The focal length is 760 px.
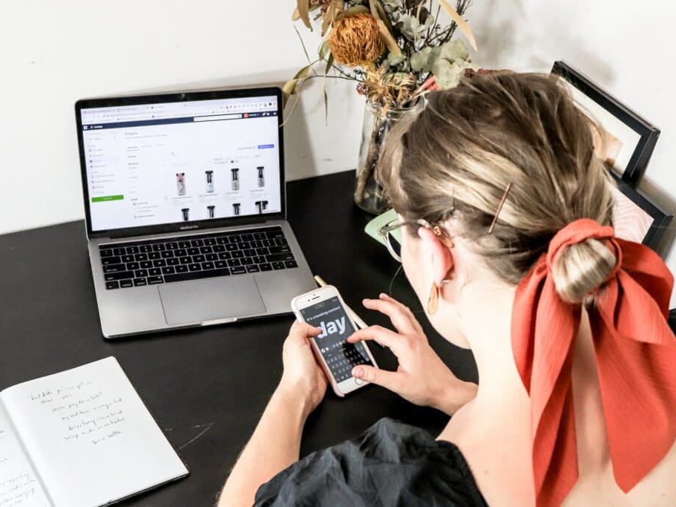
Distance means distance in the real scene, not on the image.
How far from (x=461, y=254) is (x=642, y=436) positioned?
0.26 m

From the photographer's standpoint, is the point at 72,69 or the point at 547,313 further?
the point at 72,69

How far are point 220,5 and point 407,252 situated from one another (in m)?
0.58

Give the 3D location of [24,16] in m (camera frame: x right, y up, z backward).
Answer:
(-0.46, 0.35, -1.12)

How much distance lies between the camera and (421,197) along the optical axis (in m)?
0.84

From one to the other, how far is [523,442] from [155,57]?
85 centimetres

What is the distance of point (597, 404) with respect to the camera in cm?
81

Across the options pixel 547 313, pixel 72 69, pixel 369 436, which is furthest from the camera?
pixel 72 69

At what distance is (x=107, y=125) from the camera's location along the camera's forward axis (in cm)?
123

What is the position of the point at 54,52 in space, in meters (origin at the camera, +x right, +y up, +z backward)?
(-0.44, 0.31, -1.17)

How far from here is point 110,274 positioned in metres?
1.22

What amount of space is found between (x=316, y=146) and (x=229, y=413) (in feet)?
2.11

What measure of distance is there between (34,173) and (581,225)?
36.7 inches

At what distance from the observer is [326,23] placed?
1186 mm

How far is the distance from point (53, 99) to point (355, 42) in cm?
49

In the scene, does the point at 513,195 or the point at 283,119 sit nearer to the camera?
the point at 513,195

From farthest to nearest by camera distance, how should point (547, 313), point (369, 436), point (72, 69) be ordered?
point (72, 69)
point (369, 436)
point (547, 313)

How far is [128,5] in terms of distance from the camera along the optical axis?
1181 mm

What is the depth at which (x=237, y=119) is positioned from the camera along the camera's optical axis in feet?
4.24

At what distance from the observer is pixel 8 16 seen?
3.64 ft

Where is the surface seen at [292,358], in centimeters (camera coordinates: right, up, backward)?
(-6, -15, -108)

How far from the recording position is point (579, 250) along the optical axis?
0.70m

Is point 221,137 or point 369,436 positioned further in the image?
point 221,137
